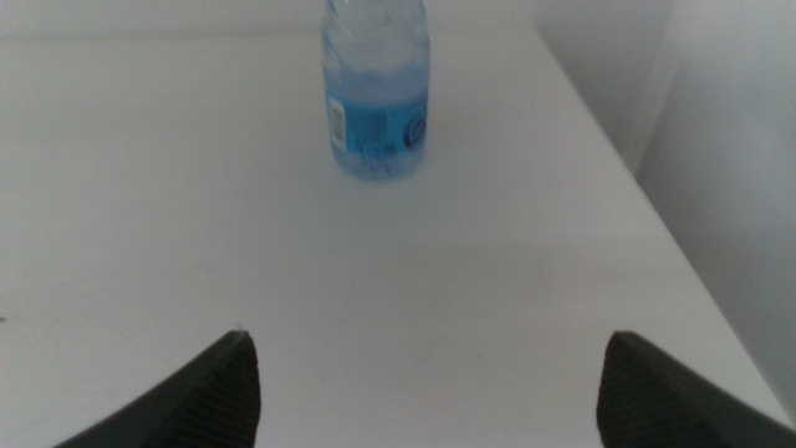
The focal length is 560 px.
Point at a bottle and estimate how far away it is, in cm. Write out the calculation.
Pixel: (374, 31)
Edge pixels: (326, 89), (427, 89)
Span in the image = 427 - 326 = 101 px
True span ≈ 6.0 cm
Depth = focal length × true span / span in the image = 560 × 6.0 / 101 = 33.3 cm
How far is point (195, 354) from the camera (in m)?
0.281
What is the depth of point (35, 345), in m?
0.284
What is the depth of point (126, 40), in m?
0.534
